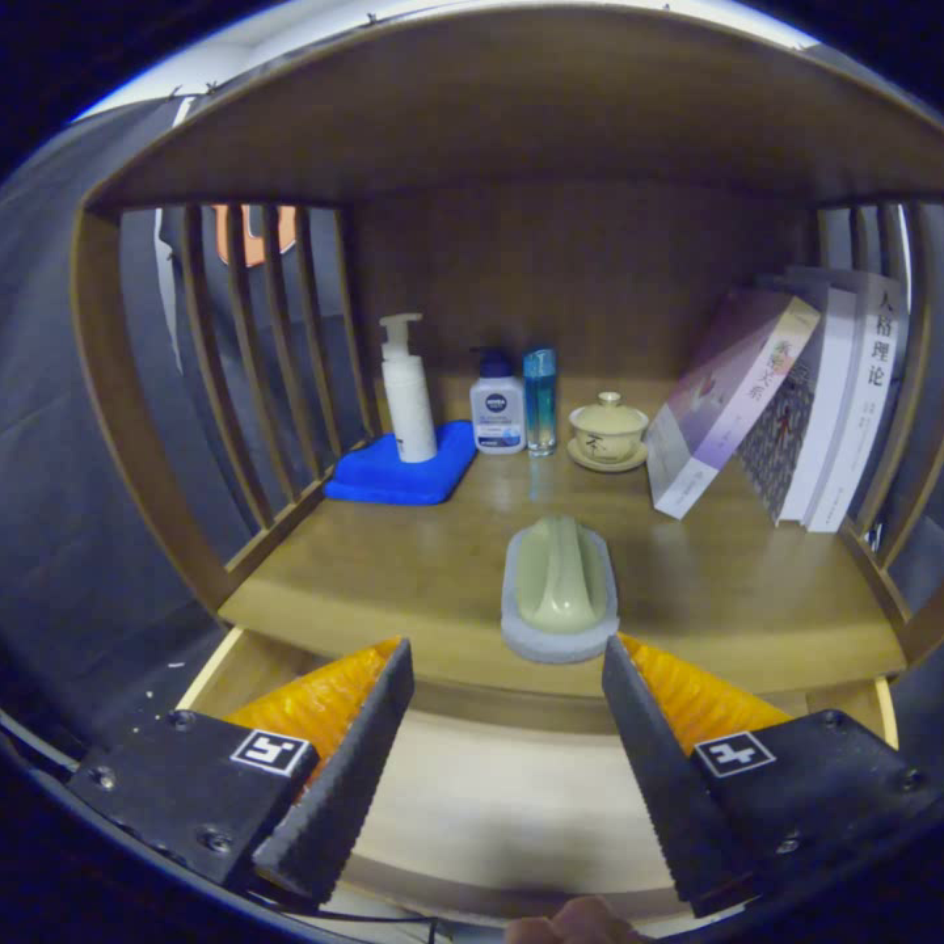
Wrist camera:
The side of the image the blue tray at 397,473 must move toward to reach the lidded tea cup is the right.
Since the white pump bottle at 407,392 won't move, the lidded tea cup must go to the left in the image to meet it.
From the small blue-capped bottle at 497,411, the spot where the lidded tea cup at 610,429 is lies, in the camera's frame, 11 centimeters right, 3 centimeters down and 6 centimeters back.
